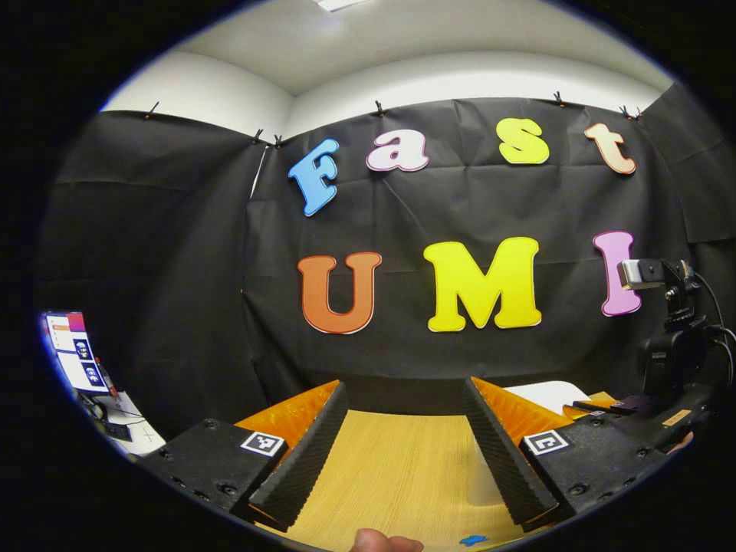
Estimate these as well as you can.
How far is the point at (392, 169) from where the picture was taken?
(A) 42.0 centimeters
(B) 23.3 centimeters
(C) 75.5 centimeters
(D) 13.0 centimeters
C
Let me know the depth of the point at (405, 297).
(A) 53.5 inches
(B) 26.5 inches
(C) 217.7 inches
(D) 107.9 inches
B
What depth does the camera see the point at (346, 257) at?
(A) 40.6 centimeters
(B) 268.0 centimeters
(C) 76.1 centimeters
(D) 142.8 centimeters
C
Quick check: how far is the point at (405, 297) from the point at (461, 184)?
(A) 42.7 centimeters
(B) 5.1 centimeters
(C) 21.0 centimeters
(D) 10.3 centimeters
A
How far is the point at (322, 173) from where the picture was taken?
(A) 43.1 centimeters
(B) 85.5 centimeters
B
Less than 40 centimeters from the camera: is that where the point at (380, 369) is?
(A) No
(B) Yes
A
